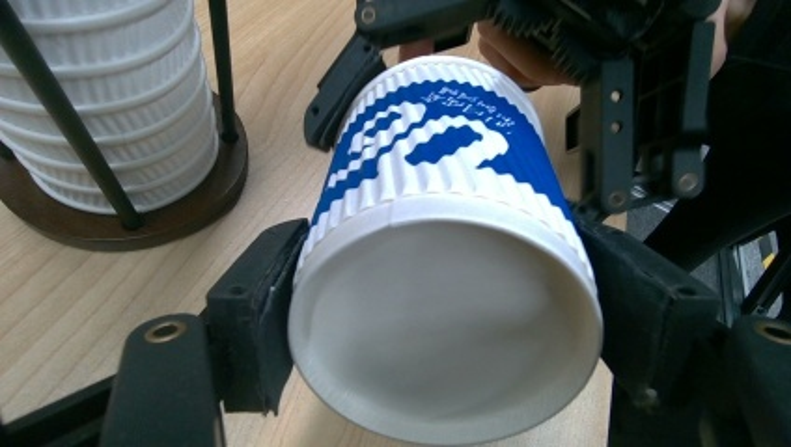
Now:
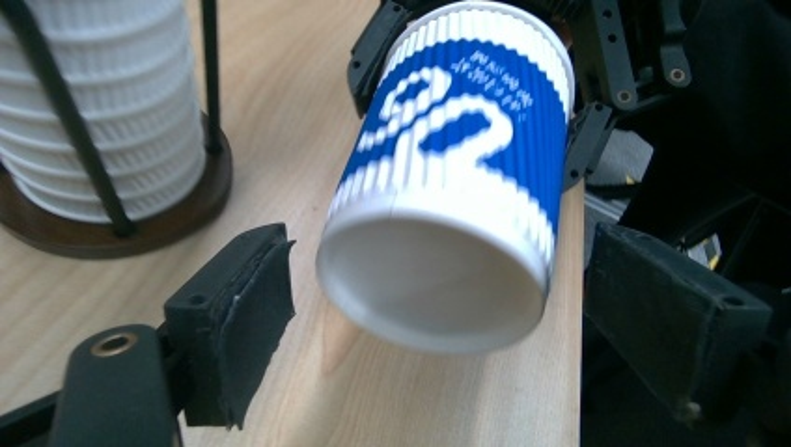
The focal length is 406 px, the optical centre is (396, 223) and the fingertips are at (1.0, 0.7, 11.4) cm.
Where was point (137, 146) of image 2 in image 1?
[139, 138]
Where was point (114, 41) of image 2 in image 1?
[104, 28]
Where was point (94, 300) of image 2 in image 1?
[101, 294]
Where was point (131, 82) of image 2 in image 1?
[127, 72]
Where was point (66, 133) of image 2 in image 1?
[58, 126]
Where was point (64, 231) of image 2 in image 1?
[74, 223]
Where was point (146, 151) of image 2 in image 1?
[150, 143]
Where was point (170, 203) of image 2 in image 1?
[181, 195]
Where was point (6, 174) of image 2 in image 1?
[18, 162]
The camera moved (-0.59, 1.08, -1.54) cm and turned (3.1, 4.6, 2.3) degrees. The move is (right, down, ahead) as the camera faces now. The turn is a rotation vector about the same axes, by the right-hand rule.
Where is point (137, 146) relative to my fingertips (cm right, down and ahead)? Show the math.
Same point in image 1: (139, 138)
Lens distortion: small
Corrected for the turn = (139, 138) rotated by (-3.1, -4.6, -2.3) degrees = (91, 168)
Disparity in x = 91 − 137 = -46 px
Pixels from centre = 91 − 396 = -305 px
Depth = (focal length × move right − pixels from centre × move ahead) ÷ disparity = (406 × (-0.59) − (-305) × (-1.54)) ÷ (-46) = (-239.54 − 469.7) ÷ (-46) = -709.24 ÷ (-46) = 15.4 cm
Right of the camera = (x − centre x) × depth ÷ focal length = (137 − 396) × 15.4 ÷ 406 = -9.8 cm
Down from the camera = (y − centre y) × depth ÷ focal length = (146 − 223) × 15.4 ÷ 406 = -2.9 cm
From the fingertips = (right, down, depth) − fingertips = (-9.8, -2.9, 15.4) − (1.0, 0.7, 11.4) = (-10.8, -3.6, 4.0) cm
If I closed now, would that point be between the fingertips? no
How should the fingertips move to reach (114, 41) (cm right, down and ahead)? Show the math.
Same point in image 1: (104, 28)
Lens distortion: small
Corrected for the turn = (104, 28) rotated by (-3.1, -4.6, -2.3) degrees = (52, 56)
Disparity in x = 52 − 114 = -62 px
Pixels from centre = 52 − 396 = -344 px
Depth = (focal length × move right − pixels from centre × move ahead) ÷ disparity = (406 × (-0.59) − (-344) × (-1.54)) ÷ (-62) = (-239.54 − 529.76) ÷ (-62) = -769.3 ÷ (-62) = 12.4 cm
Right of the camera = (x − centre x) × depth ÷ focal length = (114 − 396) × 12.4 ÷ 406 = -8.6 cm
Down from the camera = (y − centre y) × depth ÷ focal length = (41 − 223) × 12.4 ÷ 406 = -5.6 cm
From the fingertips = (right, down, depth) − fingertips = (-8.6, -5.6, 12.4) − (1.0, 0.7, 11.4) = (-9.6, -6.3, 1.0) cm
If I closed now, would that point be between the fingertips? no
